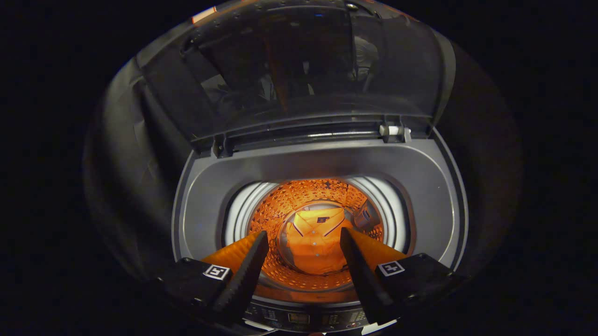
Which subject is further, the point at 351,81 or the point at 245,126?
the point at 245,126

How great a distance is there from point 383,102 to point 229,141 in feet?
0.69

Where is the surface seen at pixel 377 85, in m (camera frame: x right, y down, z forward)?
(0.083, -0.109, 0.126)

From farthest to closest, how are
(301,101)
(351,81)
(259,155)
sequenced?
(259,155), (301,101), (351,81)

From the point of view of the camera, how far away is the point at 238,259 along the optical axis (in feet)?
0.28

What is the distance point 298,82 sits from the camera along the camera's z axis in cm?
13.4

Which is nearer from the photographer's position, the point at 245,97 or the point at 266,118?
the point at 245,97

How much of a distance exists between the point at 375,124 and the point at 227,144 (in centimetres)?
19.6

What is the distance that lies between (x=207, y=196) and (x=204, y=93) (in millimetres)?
164

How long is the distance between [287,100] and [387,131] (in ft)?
0.40

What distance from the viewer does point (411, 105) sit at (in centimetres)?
13.6

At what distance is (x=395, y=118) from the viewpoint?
0.502ft

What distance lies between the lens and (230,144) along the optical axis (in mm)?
189

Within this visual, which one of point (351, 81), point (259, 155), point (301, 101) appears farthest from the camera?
point (259, 155)

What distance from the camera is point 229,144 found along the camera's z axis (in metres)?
0.19

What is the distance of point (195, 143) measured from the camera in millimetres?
193

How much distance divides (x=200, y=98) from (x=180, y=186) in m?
0.14

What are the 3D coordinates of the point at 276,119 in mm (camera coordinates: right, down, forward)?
(-33, -72, 175)

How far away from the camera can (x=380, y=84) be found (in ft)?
0.41

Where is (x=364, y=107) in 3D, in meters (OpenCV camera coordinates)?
(0.072, -0.086, 0.153)

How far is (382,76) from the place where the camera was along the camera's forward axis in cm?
11.5
